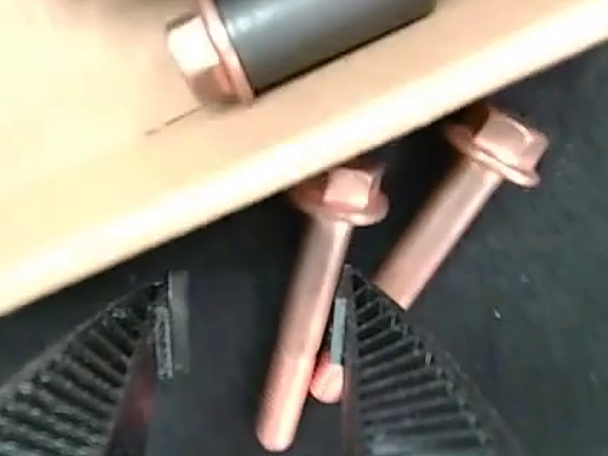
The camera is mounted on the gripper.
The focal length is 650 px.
Query: Let me know the depth of the spot at pixel [184, 258]. No need to be exact.
Result: 132 mm
Query: Tell me how far it is between the spot at pixel [569, 322] and the spot at pixel [194, 315]. No need to be exact.
Result: 77 mm
Query: Estimate depth: the spot at pixel [194, 315]. No need to be exact.
Result: 136 mm
Query: Report the point-to-point distance between the spot at pixel [227, 68] and the spot at pixel [184, 258]. No need to be exact.
Result: 46 mm
